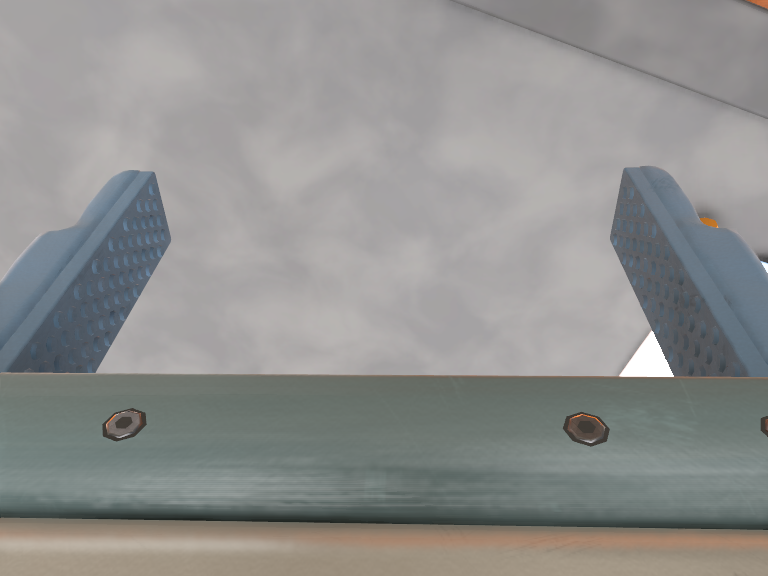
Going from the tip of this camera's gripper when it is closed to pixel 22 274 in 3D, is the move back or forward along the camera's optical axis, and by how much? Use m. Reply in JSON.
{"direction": "back", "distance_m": 0.040}

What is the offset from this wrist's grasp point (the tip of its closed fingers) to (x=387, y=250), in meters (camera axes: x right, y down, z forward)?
(0.001, 0.000, 0.192)

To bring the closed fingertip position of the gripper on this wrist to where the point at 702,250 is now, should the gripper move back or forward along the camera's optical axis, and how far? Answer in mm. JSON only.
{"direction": "back", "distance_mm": 41}

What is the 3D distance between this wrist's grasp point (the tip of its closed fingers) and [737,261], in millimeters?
78

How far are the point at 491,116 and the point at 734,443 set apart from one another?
0.859 ft

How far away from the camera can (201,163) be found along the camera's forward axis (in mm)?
330

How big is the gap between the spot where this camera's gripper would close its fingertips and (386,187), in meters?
0.174

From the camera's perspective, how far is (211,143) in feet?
1.061

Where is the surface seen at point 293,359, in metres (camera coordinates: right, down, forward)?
(-0.054, 0.043, 0.399)

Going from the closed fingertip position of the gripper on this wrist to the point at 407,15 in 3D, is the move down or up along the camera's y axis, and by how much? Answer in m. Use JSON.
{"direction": "up", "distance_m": 0.098}

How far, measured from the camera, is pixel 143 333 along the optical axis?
1.284 feet

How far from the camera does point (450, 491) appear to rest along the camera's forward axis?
0.065 m

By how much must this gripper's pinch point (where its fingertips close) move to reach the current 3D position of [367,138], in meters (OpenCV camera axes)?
(-0.009, -0.052, 0.157)

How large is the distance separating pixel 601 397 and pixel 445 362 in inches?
12.73

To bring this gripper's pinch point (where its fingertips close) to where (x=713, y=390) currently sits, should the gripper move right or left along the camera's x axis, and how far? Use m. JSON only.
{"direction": "right", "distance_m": 0.037}

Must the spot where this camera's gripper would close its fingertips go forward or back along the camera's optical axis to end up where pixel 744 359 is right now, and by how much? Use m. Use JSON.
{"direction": "back", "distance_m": 0.064}

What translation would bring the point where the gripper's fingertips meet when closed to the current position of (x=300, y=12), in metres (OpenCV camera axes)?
(-0.037, -0.100, 0.126)

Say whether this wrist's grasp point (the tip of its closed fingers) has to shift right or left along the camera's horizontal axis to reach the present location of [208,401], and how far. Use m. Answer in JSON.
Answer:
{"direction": "left", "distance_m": 0.021}

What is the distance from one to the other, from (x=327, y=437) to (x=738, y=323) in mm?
72

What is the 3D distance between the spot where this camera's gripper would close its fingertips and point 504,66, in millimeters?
166
